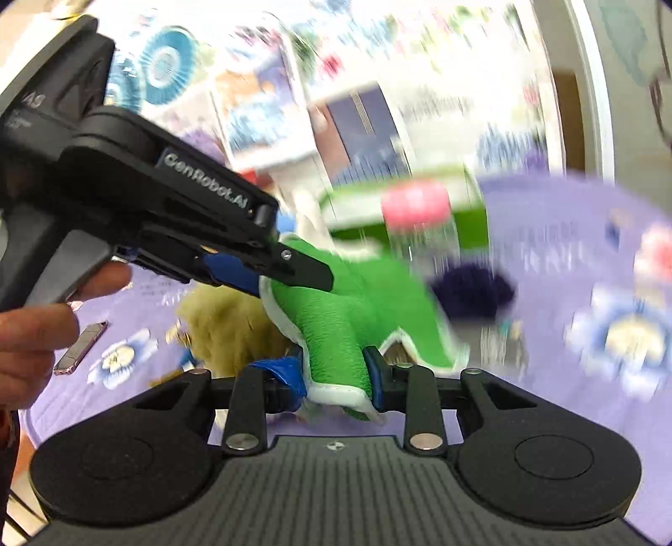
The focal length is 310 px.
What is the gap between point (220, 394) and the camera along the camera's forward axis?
0.277 feet

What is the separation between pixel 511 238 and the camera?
1.264 ft

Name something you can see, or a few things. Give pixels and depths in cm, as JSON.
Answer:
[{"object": "green mitt", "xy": [349, 311], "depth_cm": 15.2}]

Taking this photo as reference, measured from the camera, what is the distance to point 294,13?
0.484 m

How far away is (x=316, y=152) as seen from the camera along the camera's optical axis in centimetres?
63.1

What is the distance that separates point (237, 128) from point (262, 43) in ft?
0.677

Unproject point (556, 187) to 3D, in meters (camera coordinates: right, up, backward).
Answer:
(0.409, 0.160, -0.465)

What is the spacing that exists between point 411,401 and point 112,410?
2.93 inches

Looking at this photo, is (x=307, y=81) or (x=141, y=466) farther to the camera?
(x=307, y=81)

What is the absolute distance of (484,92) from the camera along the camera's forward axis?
483 mm

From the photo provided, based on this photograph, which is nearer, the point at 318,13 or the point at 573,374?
the point at 573,374

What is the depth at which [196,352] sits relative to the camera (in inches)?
9.77

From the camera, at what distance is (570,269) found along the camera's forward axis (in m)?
0.296

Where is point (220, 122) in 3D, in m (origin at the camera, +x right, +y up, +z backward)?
(-0.270, 0.348, -0.625)

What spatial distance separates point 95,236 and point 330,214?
53.5cm

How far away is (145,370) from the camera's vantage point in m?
0.334

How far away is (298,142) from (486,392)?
623 mm

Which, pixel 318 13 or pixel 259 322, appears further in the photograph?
pixel 318 13
